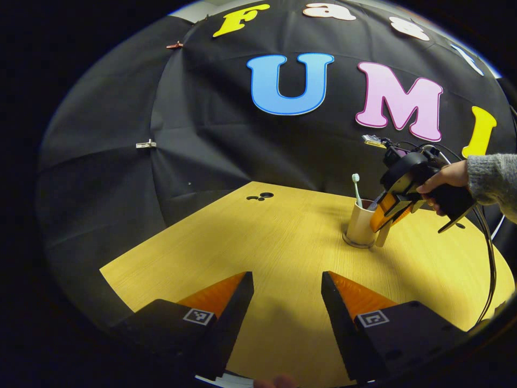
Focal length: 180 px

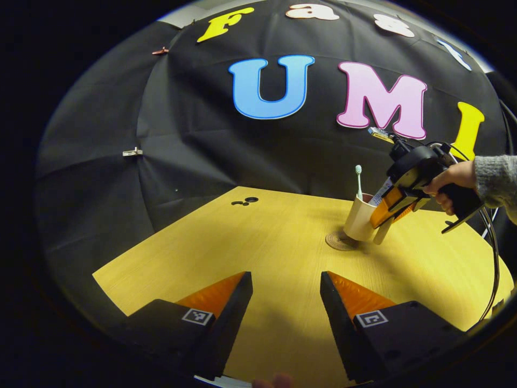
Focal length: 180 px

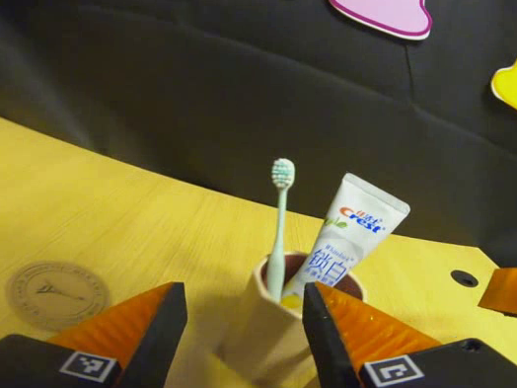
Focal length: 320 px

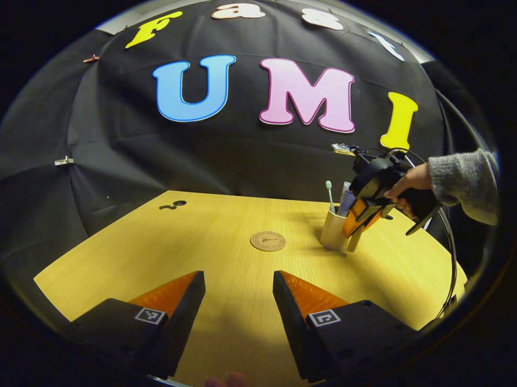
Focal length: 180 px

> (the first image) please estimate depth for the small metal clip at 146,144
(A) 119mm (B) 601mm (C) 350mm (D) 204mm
B
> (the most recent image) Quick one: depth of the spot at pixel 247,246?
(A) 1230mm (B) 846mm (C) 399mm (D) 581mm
C
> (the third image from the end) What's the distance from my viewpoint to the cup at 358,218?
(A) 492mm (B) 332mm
B
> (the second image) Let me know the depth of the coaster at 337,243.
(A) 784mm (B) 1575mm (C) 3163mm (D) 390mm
D
